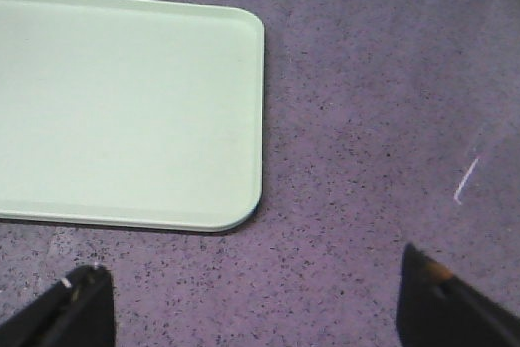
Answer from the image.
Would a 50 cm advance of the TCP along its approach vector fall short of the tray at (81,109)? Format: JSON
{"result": false}

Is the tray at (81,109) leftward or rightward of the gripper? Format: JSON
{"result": "left"}

